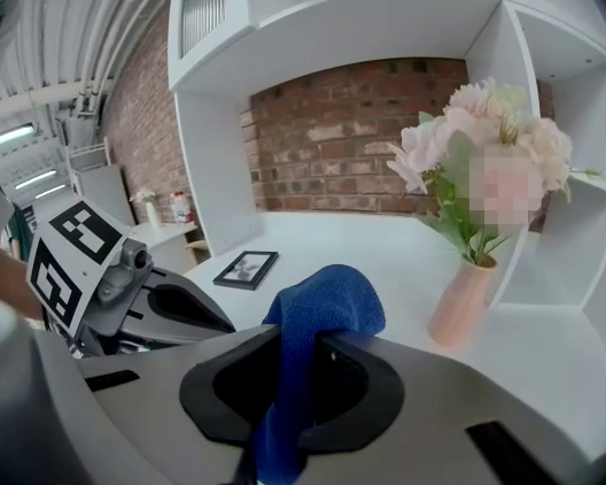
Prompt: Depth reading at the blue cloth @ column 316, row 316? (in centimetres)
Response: 9.2 cm

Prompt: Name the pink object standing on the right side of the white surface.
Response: It is a pink vase holding a bouquet of flowers.

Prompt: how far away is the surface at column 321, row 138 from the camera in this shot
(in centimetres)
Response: 50.8 cm

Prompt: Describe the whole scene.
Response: A gripper with black fingertips holds a blue cloth over a white desk with shelving around it. A dark picture frame lies on the desk, and a pink vase of pale flowers stands to the right. Behind are red brick walls, and on the left are another gripper-like device with black-and-white markers and a room with ceiling lights.

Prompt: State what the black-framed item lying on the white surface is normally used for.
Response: A picture frame is normally used to hold and display a photo or artwork.

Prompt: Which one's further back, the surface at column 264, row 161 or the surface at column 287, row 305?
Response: The surface at column 264, row 161

